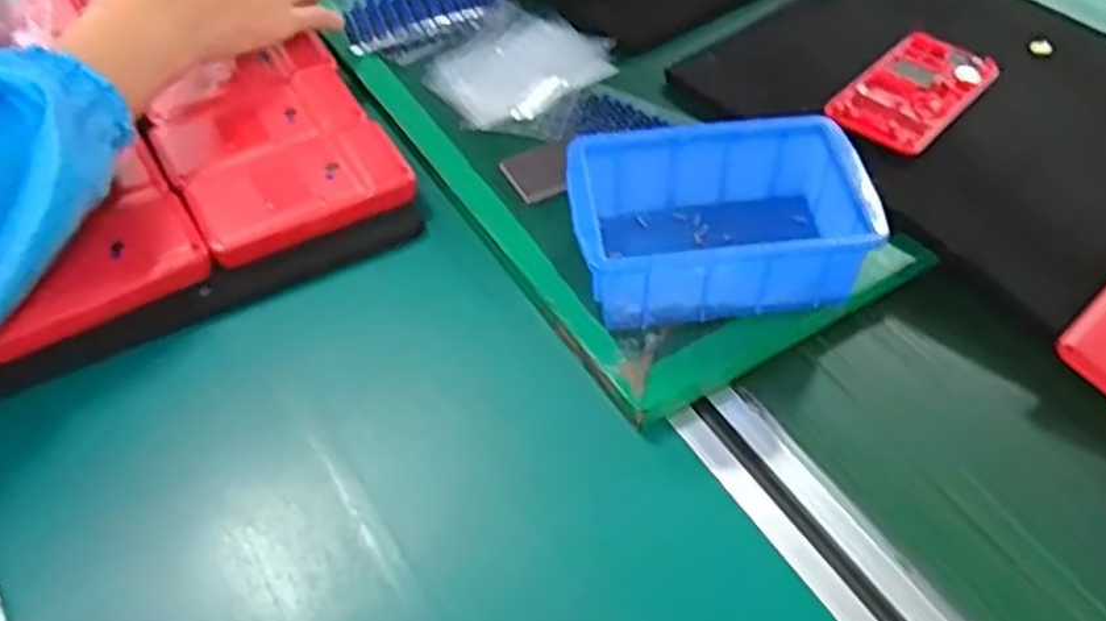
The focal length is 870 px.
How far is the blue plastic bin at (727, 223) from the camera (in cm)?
46.2
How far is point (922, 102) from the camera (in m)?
0.543
